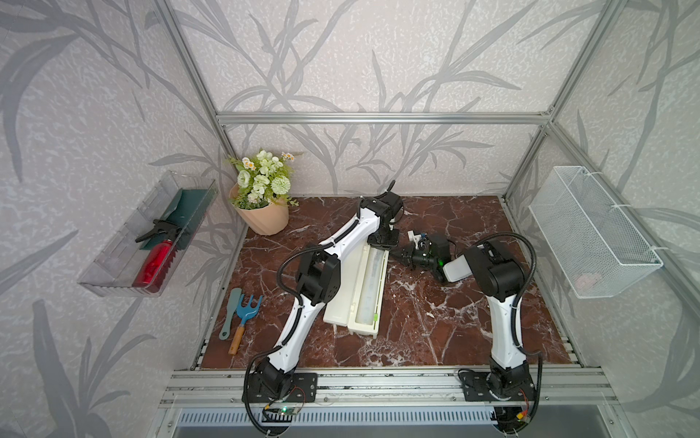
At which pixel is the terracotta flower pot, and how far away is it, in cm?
(274, 216), 97.1 cm
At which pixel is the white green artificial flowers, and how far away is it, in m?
(273, 172), 0.887 m
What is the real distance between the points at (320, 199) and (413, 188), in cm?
43.0
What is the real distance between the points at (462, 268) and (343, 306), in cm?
36.7
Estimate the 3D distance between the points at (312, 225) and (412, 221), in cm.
42.2
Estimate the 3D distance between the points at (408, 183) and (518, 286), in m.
0.719
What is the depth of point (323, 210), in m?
1.195
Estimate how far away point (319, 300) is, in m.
0.609
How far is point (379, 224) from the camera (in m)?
0.724
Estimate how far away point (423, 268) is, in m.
0.928
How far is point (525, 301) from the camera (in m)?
0.920
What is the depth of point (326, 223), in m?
1.139
